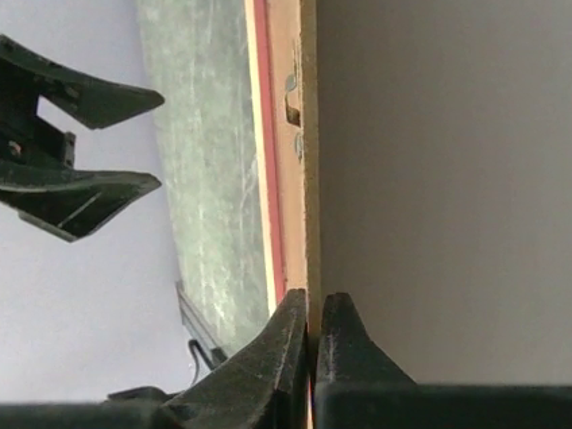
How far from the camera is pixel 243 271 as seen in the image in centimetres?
59.5

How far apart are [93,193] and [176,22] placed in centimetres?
26.3

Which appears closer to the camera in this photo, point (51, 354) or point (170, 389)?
point (51, 354)

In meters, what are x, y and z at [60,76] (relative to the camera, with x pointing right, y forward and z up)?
(-0.168, 0.462, 0.104)

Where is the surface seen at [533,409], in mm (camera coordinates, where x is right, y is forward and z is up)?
(14, 31, -11)

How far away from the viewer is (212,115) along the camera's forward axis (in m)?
0.572

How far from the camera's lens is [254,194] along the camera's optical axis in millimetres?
507

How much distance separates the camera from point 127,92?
0.475 metres

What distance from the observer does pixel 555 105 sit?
14.8cm

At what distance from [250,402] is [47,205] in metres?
0.395

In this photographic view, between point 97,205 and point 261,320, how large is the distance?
7.93 inches

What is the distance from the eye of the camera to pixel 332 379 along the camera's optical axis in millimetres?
86

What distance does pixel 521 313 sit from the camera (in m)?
0.161

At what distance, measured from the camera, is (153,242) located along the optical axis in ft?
2.969

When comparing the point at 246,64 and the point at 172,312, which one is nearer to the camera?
the point at 246,64

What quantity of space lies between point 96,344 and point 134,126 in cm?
33.7

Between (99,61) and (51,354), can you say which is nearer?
(99,61)
